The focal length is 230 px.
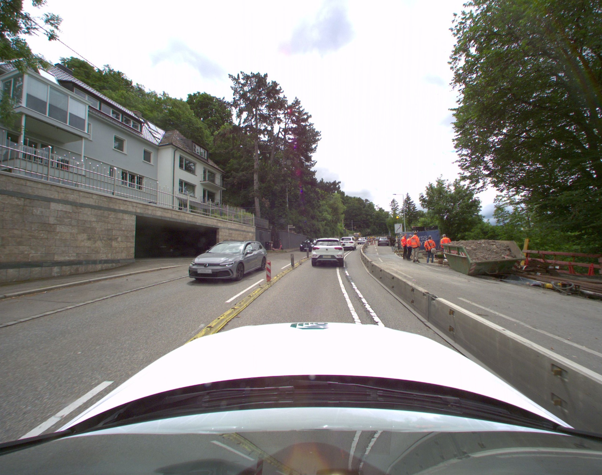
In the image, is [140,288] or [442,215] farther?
[442,215]

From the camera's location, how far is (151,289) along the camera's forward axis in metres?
7.02

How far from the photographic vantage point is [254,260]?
32.3 ft

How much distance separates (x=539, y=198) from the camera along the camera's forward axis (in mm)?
11176

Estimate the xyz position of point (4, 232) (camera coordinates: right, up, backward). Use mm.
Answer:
(-8983, 149, -7169)

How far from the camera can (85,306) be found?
5358mm

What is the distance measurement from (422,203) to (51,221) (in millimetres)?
29152

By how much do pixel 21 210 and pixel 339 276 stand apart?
10781 millimetres

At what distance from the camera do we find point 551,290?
6.57m

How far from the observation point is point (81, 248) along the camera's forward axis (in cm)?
902

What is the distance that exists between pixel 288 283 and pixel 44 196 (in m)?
8.83

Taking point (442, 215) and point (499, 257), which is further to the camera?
point (442, 215)

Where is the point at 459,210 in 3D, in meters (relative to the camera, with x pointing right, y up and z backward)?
(16.13, 2.71, -23.00)

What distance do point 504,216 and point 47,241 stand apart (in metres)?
24.8

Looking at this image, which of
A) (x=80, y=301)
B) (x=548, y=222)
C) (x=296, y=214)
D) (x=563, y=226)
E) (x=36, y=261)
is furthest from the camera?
(x=296, y=214)

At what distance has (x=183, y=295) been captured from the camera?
635 centimetres

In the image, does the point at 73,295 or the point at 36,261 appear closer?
the point at 73,295

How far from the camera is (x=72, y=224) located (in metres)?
8.78

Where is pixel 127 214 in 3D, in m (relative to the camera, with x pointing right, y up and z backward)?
(-7.97, 1.06, -10.75)

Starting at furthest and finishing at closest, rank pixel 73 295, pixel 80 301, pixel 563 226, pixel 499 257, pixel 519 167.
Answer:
pixel 519 167
pixel 563 226
pixel 499 257
pixel 73 295
pixel 80 301

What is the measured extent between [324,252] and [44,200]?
10797 millimetres

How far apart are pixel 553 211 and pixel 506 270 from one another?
4.36 meters

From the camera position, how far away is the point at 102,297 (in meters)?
6.04
